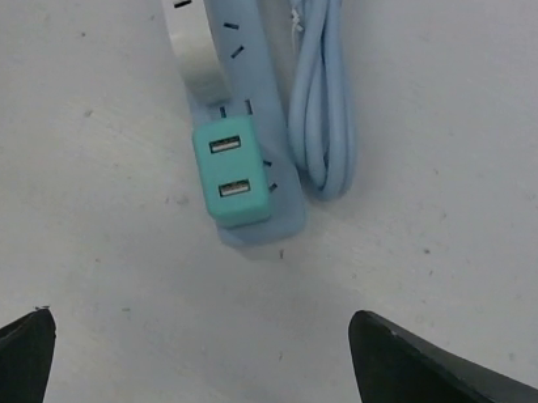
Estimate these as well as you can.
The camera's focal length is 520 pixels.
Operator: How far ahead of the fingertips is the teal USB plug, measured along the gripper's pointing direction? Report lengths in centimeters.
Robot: 8
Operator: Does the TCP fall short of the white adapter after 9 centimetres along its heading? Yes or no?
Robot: Yes.
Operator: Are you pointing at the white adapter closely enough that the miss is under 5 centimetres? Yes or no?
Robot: Yes.
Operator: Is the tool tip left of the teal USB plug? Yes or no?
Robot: Yes.
